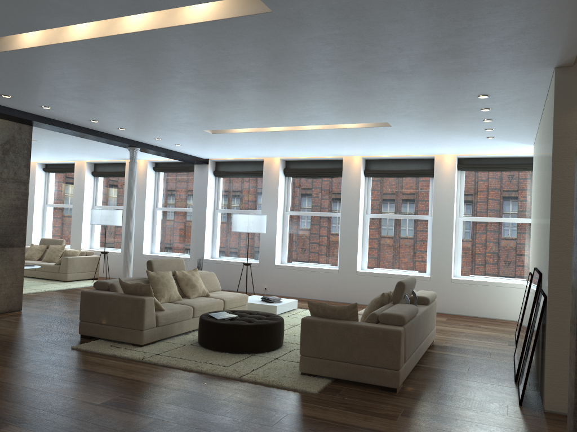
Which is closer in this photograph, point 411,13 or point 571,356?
point 571,356

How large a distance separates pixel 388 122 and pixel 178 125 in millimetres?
3196

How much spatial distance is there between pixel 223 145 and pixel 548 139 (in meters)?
5.97

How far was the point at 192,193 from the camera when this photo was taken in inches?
484

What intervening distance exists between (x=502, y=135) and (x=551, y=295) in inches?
147

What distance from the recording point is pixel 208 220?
11.8m

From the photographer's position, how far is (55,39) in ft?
14.3

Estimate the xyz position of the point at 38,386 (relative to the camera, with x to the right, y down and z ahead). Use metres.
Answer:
(-2.18, 1.49, 4.36)

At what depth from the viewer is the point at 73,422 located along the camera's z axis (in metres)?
3.62

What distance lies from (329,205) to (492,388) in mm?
6365

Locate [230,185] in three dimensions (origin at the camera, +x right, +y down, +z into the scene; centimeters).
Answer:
(-138, -73, 1187)

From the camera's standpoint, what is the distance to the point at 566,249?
4289 mm

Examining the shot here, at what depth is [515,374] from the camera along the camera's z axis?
207 inches

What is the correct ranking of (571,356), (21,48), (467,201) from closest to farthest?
(571,356), (21,48), (467,201)

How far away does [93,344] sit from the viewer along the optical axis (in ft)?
19.1

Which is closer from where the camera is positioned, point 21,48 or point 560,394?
point 560,394

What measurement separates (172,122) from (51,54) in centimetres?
296

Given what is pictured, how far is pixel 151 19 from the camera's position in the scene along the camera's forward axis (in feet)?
13.0

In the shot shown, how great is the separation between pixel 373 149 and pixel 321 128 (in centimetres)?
197

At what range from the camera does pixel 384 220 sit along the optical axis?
10.3m

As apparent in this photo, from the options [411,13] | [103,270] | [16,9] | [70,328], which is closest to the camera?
[411,13]

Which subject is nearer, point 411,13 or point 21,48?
point 411,13

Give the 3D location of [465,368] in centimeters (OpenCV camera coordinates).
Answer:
(199, 171, 561)
